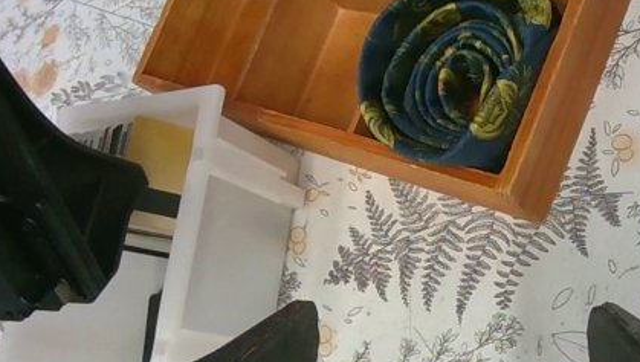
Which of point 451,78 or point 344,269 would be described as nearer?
point 451,78

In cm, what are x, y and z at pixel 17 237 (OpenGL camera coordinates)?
(-10.6, -2.1, -26.1)

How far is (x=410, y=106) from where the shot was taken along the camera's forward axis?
30.7 cm

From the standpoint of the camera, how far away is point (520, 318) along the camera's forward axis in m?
0.285

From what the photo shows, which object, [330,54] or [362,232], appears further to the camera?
[330,54]

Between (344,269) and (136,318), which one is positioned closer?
(344,269)

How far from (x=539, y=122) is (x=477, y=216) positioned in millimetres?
70

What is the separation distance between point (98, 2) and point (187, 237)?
1.068ft

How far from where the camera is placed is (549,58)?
262 mm

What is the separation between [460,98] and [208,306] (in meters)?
0.153

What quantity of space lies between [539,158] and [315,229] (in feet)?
0.475

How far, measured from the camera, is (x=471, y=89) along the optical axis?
304mm

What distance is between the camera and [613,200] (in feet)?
0.906

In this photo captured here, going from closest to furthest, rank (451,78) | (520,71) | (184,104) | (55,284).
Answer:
(520,71), (55,284), (451,78), (184,104)

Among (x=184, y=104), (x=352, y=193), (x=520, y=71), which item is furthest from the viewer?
(x=352, y=193)

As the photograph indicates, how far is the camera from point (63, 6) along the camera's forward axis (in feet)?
1.974

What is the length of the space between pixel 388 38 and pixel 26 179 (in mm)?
158

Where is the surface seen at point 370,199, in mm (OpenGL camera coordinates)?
(28, -10, -356)

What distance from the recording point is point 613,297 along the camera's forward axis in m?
0.263

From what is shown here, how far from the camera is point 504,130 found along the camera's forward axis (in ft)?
0.843

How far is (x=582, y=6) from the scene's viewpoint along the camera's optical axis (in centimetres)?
26.3

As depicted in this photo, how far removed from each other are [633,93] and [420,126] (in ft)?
0.325

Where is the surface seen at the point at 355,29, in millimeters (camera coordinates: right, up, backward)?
(22, 87, -396)
